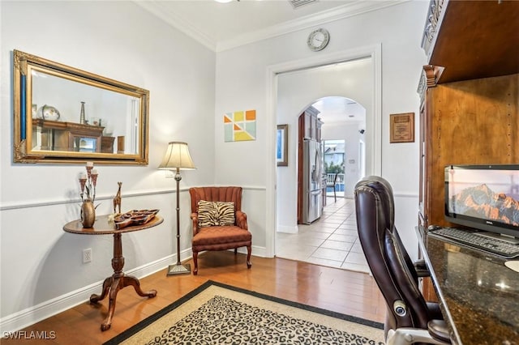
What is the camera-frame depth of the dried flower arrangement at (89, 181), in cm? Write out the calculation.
Edges: (89, 161), (84, 201)
Real size across the line of sight ≈ 34.4 cm
Apparent size = √((89 - 84)² + (201 - 161)²) = 40 px
Focal length ≈ 250 px
Depth = focal length × real size / apparent size = 250 × 34.4 / 40 = 215.0 cm
